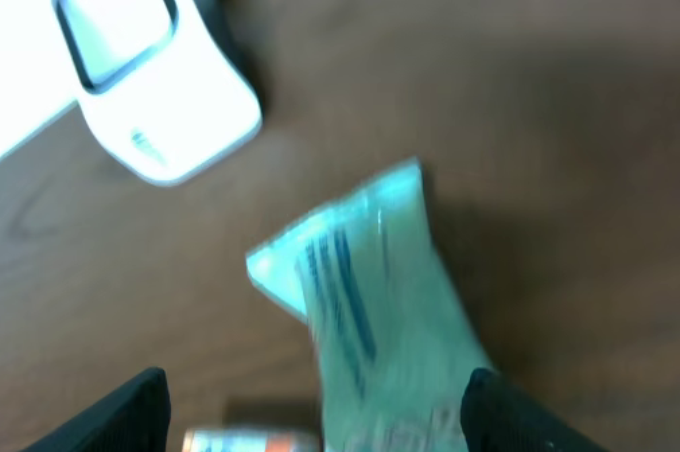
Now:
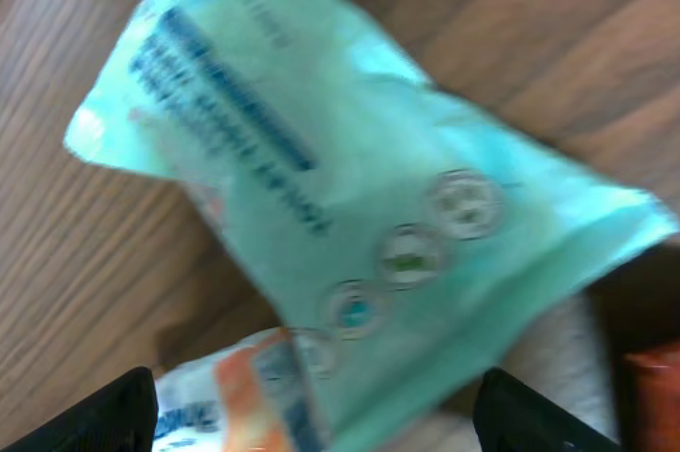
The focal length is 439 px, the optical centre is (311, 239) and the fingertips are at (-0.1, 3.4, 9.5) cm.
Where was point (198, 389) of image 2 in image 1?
[249, 451]
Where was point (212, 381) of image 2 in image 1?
[261, 450]
